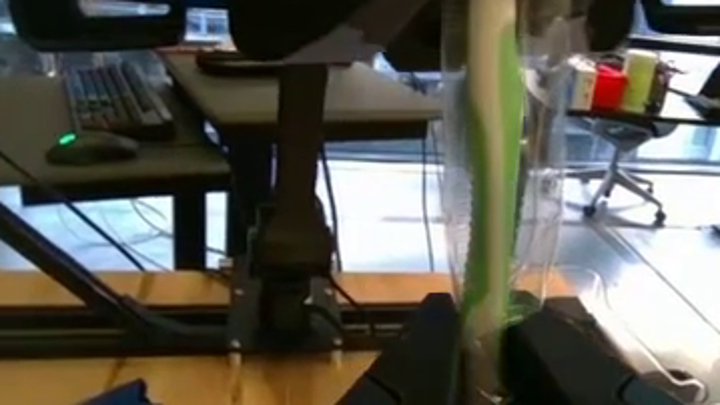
Input: Depth estimate for the spot at pixel column 482, row 29, please. (Unit: millimeters) Number only.
Output: 86
Input: What's the distance to the wrapped green handle located at column 496, row 105 from the camera position in millimeters? Number only.
Output: 87
Input: Tell me if the spot at pixel column 610, row 165 is nearer to the camera than 5000 millimeters. Yes or no?
Output: Yes
Input: Range to the spot at pixel column 592, row 397 in millimeters? Number only.
Output: 66
Input: If I'm looking through this camera, how far away is the spot at pixel column 680, row 205 in millimeters? Number only.
Output: 3709
Input: Compute the depth of the spot at pixel column 392, row 203 in camera coordinates. (Unit: millimeters) Number only.
Output: 3430
